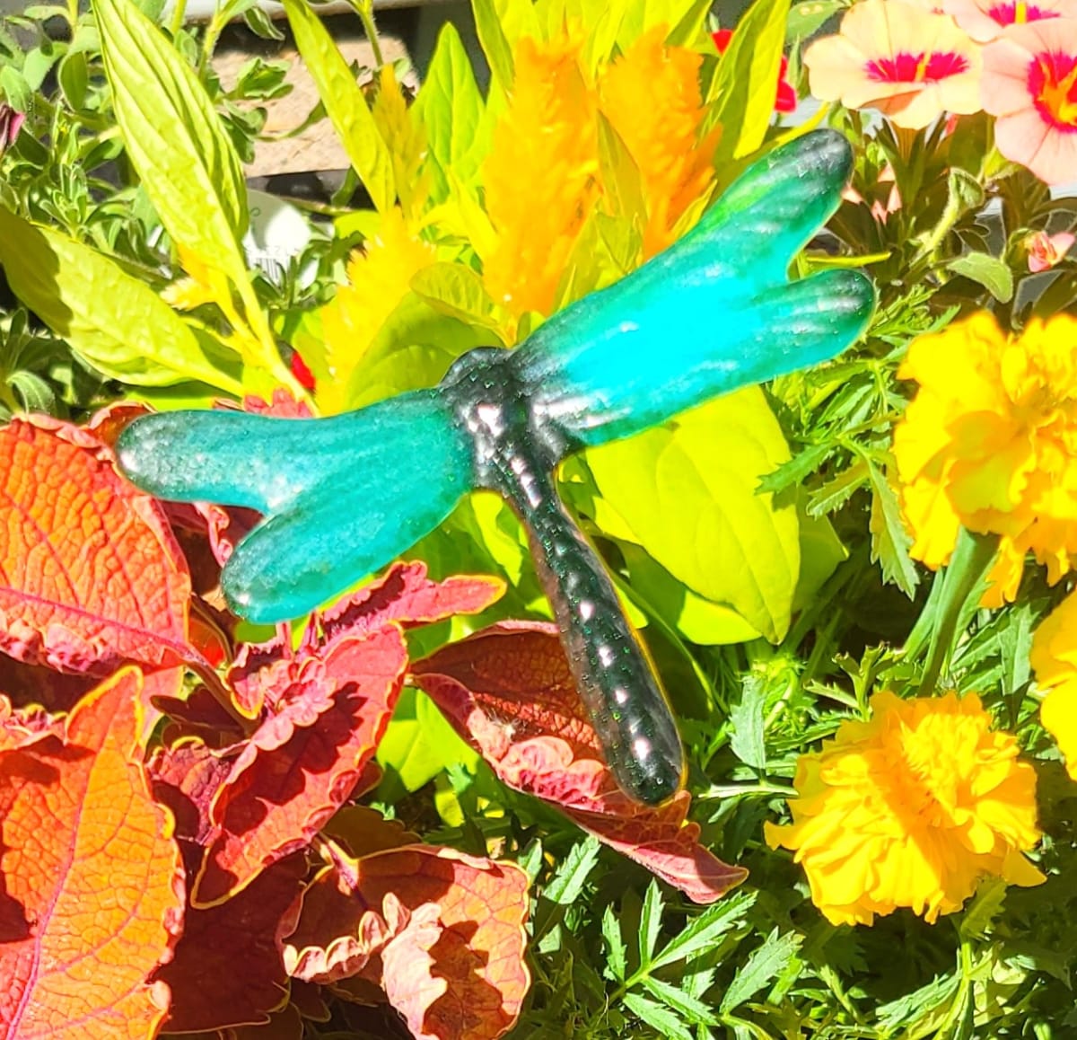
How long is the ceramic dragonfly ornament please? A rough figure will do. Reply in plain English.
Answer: I'd put the ceramic dragonfly ornament at 128 millimeters.
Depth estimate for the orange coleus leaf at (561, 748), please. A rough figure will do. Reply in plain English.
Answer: I'd say 312 millimeters.
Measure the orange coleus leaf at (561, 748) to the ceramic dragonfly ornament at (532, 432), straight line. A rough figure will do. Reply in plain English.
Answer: Approximately 58 millimeters.
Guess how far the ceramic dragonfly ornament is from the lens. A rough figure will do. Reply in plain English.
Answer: The depth is 306 millimeters.
